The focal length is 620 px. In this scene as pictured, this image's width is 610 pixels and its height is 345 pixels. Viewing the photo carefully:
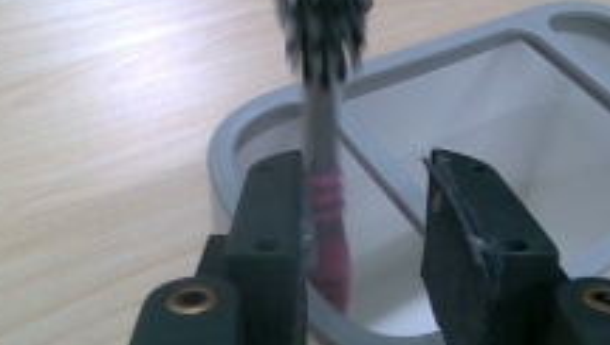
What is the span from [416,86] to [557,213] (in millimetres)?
100

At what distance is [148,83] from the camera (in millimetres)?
319

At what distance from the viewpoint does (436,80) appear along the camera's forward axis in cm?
18.2

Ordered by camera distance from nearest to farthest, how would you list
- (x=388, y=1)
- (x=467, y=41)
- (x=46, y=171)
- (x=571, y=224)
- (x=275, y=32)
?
1. (x=467, y=41)
2. (x=571, y=224)
3. (x=46, y=171)
4. (x=275, y=32)
5. (x=388, y=1)

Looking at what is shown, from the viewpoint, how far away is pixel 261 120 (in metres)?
0.14

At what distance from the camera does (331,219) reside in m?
0.10

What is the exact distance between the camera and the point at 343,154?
0.15 m

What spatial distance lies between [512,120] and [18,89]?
0.772 ft

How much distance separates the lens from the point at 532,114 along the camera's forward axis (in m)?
0.22

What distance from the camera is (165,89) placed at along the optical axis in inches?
12.55

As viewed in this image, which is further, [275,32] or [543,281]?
[275,32]

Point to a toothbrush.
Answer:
(323, 49)

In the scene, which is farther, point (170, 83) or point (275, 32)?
point (275, 32)

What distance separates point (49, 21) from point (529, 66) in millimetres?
269

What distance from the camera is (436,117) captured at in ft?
0.65

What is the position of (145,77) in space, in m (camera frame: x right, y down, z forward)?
(-0.084, -0.050, 0.323)

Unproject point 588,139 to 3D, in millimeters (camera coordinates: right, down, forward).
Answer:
(92, -11, 198)

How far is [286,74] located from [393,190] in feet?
0.73
